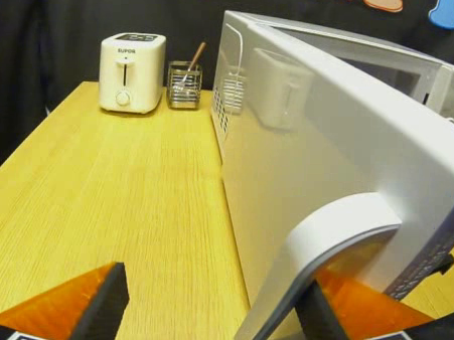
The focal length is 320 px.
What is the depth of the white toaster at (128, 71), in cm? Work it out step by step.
True span ~ 12.4 cm
Opposite edges: (100, 70), (162, 74)
Span in pixels = sqrt((162 - 100)**2 + (74 - 70)**2) = 62 px
Distance from the camera = focal length * true span / span in pixels = 320 * 12.4 / 62 = 64.0 cm
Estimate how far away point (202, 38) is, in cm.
79.6
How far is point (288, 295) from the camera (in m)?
0.122
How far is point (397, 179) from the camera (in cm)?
11.2
